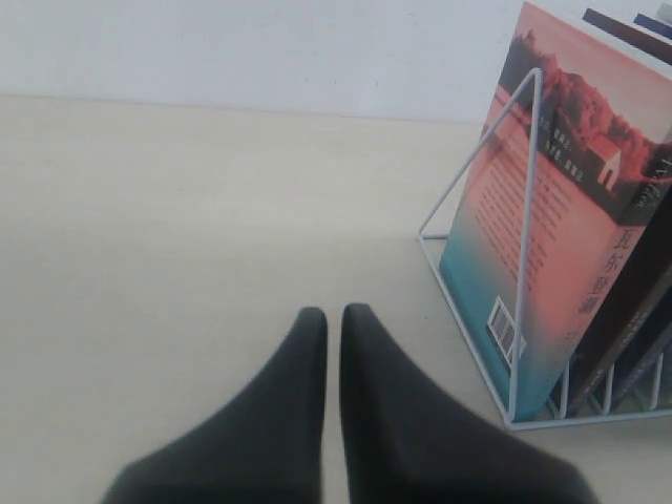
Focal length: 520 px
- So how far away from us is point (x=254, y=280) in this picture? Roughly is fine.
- Approximately 0.41 m.
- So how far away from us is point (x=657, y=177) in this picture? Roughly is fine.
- Approximately 0.23 m.
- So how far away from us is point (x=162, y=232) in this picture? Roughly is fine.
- Approximately 0.45 m.
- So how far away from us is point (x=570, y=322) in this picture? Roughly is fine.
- Approximately 0.28 m.
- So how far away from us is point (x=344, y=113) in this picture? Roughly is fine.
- Approximately 0.68 m.
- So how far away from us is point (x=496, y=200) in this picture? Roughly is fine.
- Approximately 0.35 m.
